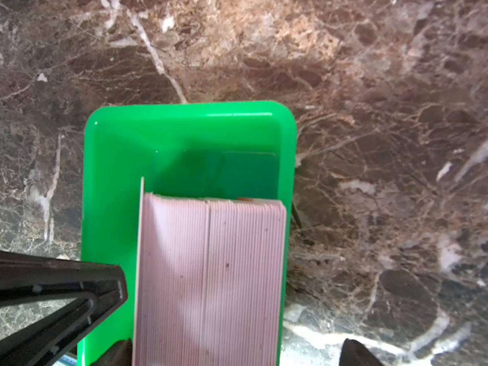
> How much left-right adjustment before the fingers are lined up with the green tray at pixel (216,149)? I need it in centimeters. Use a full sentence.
I need to move sideways to line up with the green tray at pixel (216,149), and the move is 1.1 centimeters to the left.
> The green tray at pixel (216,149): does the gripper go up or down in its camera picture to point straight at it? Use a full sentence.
As shown by the wrist cam, the gripper reaches the green tray at pixel (216,149) in aim by moving up.
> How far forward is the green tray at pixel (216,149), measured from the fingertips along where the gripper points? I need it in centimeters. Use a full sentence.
Counting only the direction the gripper points, the green tray at pixel (216,149) is ahead of the jaw tips by 7.4 centimeters.
